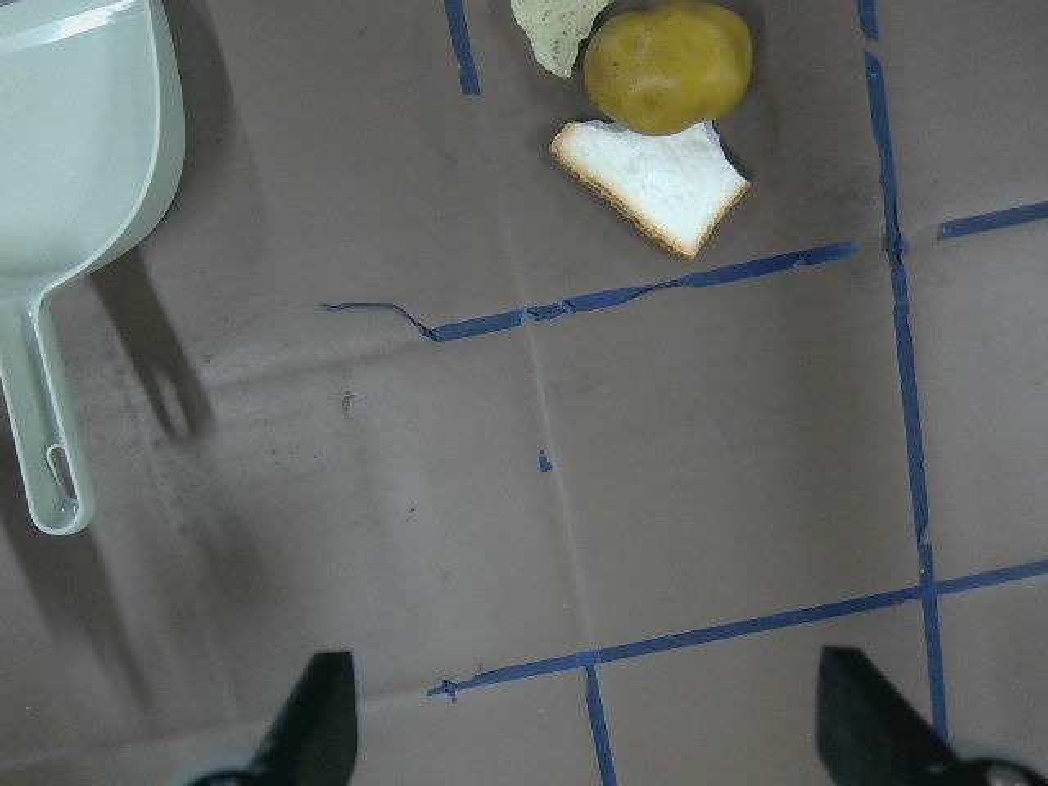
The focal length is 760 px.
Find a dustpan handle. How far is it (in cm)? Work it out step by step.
Pixel: (53, 459)
Opposite edges: (17, 302), (68, 532)
Size in pixels = sqrt((68 - 17)^2 + (532 - 302)^2) = 236 px
Real size ≈ 12.9 cm
Depth = focal length * real size / size in pixels = 760 * 12.9 / 236 = 41.5 cm
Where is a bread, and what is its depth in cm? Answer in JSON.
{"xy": [675, 184], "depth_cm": 45.0}
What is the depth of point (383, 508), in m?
0.501
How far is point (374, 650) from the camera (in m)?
0.520
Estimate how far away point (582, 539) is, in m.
0.507
